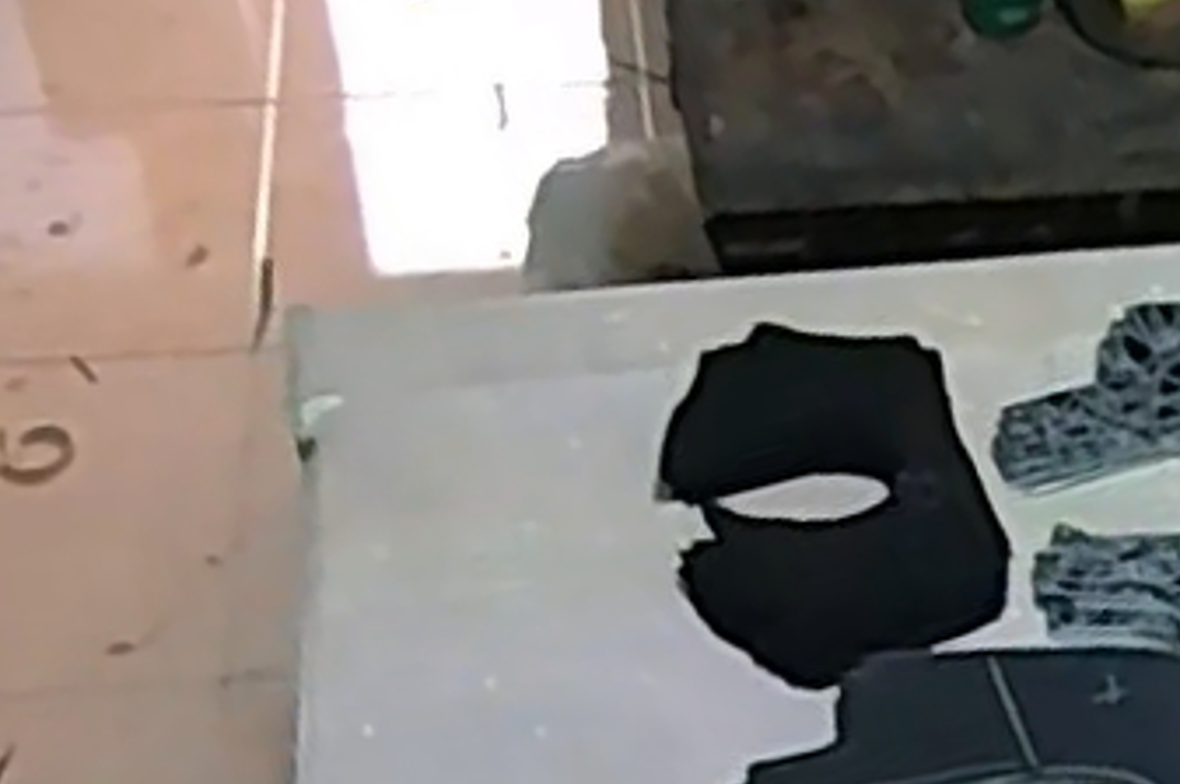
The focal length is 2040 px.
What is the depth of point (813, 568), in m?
0.822
